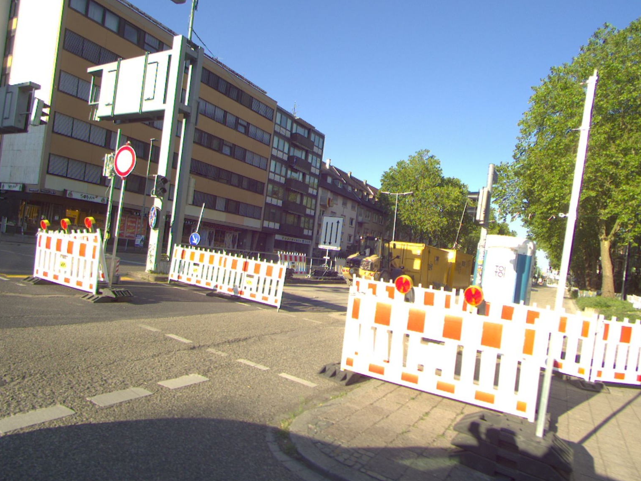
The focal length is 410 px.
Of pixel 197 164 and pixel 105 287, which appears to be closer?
pixel 105 287

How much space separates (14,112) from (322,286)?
606 inches

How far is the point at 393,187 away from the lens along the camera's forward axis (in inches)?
2922

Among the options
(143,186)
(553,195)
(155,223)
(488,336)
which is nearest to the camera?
(488,336)

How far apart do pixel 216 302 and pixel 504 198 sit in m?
32.6

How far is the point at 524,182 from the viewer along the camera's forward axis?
35.0 m

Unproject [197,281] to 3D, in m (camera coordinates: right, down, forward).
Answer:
(-3.36, 1.09, 11.47)

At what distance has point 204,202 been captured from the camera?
41622 millimetres

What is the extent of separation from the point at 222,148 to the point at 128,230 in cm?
1258

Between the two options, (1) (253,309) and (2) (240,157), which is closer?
(1) (253,309)

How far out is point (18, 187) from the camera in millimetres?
30005

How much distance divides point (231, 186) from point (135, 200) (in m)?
11.4

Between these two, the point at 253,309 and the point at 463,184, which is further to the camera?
the point at 463,184

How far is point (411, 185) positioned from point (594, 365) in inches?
2598

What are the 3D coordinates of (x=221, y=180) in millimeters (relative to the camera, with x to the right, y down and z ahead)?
(-10577, -6123, 44699)

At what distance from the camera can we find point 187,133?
1310cm

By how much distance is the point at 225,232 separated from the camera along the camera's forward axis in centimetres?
4553

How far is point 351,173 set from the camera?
79.3 meters

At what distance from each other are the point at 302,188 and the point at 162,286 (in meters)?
44.3

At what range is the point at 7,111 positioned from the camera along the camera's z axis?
62.2 ft

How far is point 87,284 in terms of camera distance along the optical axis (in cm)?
814

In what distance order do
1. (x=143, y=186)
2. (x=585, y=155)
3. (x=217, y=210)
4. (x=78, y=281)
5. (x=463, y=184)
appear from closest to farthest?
1. (x=585, y=155)
2. (x=78, y=281)
3. (x=143, y=186)
4. (x=217, y=210)
5. (x=463, y=184)

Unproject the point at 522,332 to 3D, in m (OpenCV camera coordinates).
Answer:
(2.05, 0.90, 4.12)
